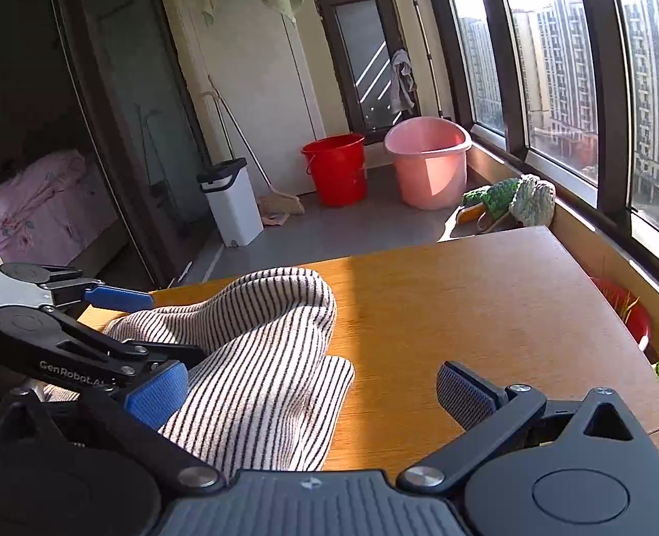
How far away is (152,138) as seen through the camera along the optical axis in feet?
6.199

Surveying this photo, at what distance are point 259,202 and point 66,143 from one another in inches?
44.65

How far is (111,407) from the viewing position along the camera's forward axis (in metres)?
0.073

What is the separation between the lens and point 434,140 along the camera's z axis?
1880 millimetres

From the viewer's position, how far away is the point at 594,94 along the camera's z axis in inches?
34.10

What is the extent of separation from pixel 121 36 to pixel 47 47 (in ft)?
2.087

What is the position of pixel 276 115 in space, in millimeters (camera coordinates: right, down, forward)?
(-298, -884, 2077)

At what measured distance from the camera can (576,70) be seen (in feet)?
2.986

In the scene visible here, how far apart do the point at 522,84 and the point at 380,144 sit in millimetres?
1031

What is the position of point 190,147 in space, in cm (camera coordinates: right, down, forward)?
(-82.0, -71.8, 208.7)

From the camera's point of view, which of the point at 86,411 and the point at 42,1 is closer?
the point at 86,411

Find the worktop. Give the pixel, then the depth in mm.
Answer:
(461, 305), 296 mm

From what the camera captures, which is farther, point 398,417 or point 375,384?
point 375,384

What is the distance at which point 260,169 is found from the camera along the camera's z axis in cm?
202.0

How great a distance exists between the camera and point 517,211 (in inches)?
48.68

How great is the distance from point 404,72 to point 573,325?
2102mm

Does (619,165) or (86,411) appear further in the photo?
(619,165)

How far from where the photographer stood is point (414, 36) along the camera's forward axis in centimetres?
187.2
